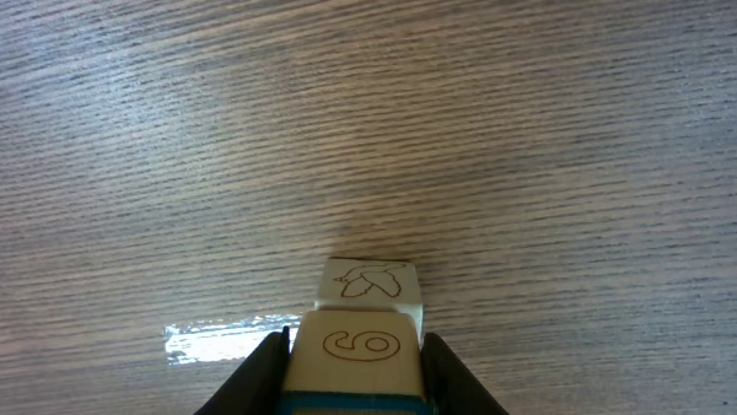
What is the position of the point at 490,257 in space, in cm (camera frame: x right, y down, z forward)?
(4.2, 1.7, 13.7)

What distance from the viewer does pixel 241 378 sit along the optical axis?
69mm

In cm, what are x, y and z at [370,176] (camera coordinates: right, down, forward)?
(0.0, -1.0, 13.0)

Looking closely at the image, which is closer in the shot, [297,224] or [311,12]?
[311,12]

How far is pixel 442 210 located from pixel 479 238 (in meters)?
0.016

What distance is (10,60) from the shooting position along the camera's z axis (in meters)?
0.121

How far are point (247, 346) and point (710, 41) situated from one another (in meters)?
0.179

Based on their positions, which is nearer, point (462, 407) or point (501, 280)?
point (462, 407)

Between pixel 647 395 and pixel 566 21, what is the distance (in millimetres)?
140

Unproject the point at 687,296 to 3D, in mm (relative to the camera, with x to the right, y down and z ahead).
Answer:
(110, 31, 140)

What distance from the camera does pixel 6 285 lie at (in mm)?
146

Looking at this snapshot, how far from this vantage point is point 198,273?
142 millimetres

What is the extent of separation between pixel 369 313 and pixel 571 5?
103mm

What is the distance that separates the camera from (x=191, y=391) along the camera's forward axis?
0.519 feet

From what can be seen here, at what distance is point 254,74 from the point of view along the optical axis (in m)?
0.121

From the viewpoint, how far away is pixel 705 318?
143 mm

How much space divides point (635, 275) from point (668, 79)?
0.064m

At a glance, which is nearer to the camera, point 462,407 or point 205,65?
point 462,407

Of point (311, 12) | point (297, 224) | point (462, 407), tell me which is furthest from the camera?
point (297, 224)

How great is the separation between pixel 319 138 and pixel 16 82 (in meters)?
0.100

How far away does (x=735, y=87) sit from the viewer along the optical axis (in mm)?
119

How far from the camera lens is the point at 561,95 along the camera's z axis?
4.76 inches

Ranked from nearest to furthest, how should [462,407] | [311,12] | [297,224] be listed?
[462,407] < [311,12] < [297,224]
